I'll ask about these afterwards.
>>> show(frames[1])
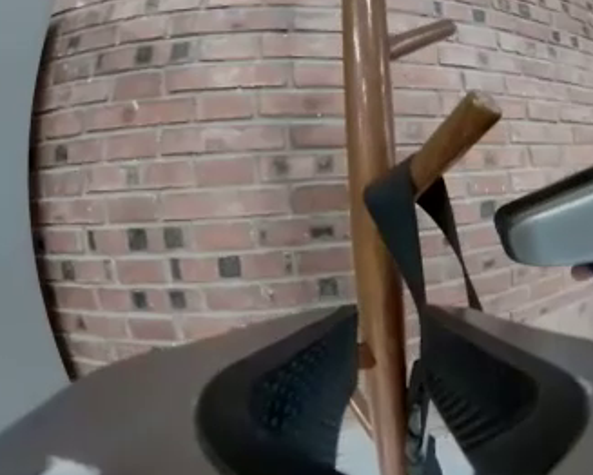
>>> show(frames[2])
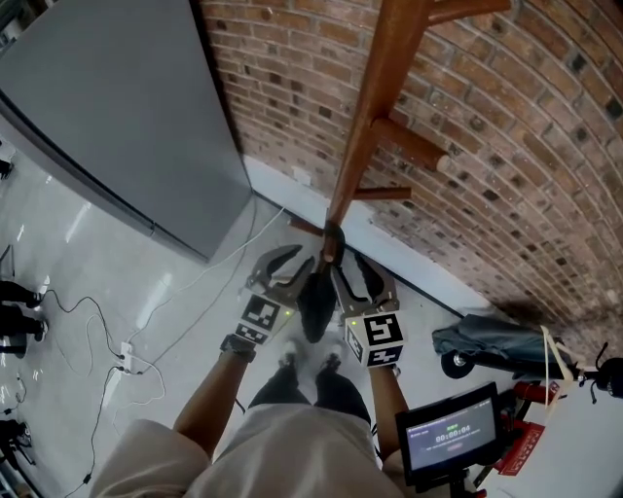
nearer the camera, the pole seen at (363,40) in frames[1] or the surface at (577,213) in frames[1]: the surface at (577,213) in frames[1]
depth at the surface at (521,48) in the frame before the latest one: 39.7 centimeters
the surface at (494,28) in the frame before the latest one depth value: 39.5 centimeters
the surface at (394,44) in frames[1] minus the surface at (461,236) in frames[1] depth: -35.0 centimeters
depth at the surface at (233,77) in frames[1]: 46.7 centimeters
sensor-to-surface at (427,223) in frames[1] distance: 50.4 centimeters
